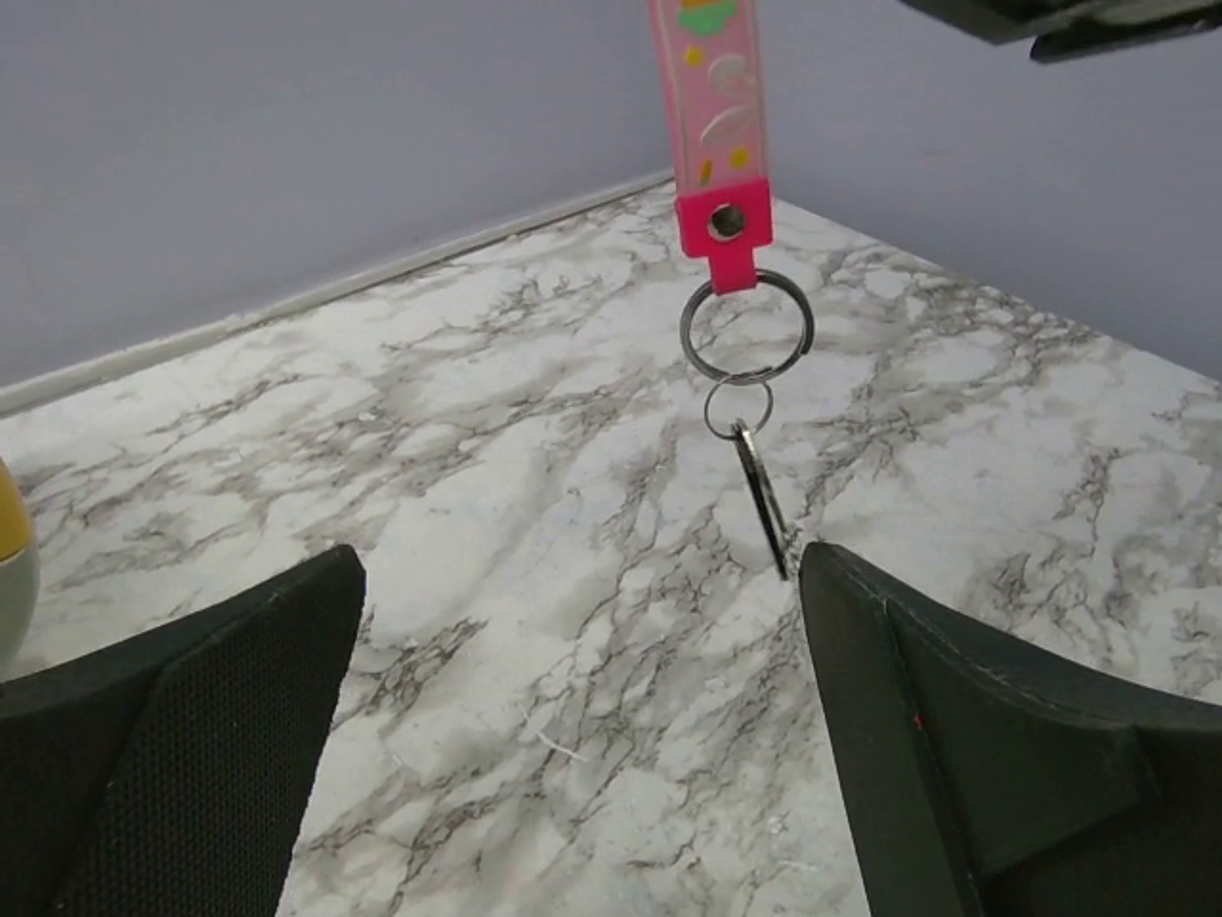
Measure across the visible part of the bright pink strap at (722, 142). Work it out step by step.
Physical size ~ 1.7 cm
Edges: (673, 148), (764, 137)
Size in pixels = sqrt((764 - 673)**2 + (148 - 137)**2) = 92 px
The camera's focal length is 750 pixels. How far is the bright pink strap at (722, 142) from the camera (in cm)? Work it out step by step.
Depth = focal length * physical size / size in pixels = 750 * 1.7 / 92 = 13.9 cm
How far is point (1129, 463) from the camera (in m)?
0.493
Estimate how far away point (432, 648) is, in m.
0.361
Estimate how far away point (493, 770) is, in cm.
31.8
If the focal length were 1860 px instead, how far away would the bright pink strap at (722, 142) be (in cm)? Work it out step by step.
Depth = focal length * physical size / size in pixels = 1860 * 1.7 / 92 = 34.4 cm
